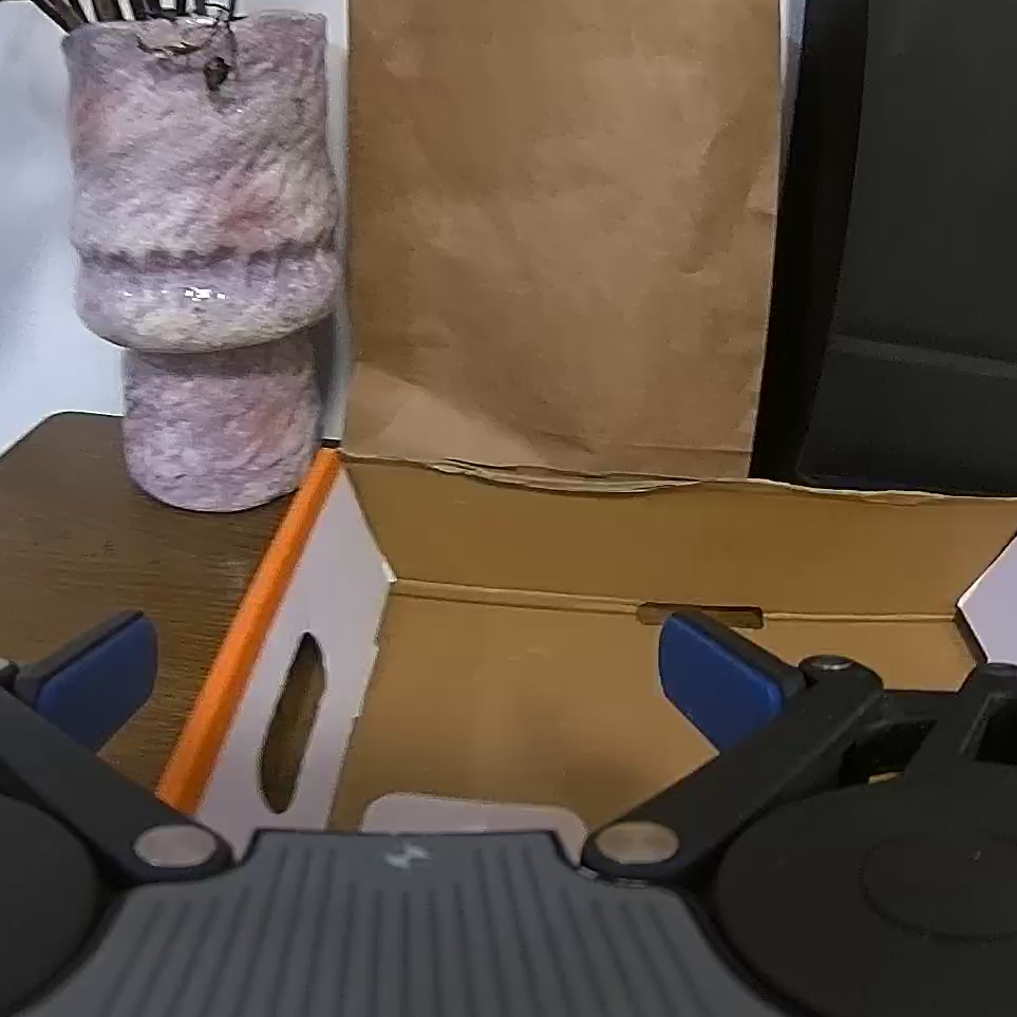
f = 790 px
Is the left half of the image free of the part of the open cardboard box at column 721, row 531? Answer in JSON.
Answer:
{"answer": "yes"}
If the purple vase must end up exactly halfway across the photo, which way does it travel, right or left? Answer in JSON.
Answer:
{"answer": "right"}
